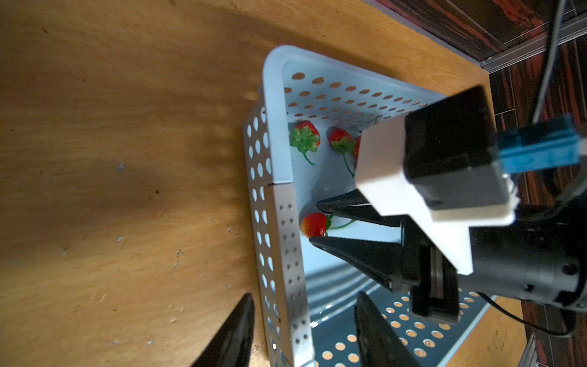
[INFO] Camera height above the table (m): 0.167
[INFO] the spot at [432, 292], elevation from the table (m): 0.102
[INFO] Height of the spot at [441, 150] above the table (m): 0.139
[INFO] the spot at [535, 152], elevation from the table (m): 0.156
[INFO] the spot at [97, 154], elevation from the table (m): 0.000
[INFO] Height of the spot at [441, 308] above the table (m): 0.106
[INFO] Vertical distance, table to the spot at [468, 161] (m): 0.145
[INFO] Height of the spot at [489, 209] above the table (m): 0.143
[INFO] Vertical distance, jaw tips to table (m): 0.083
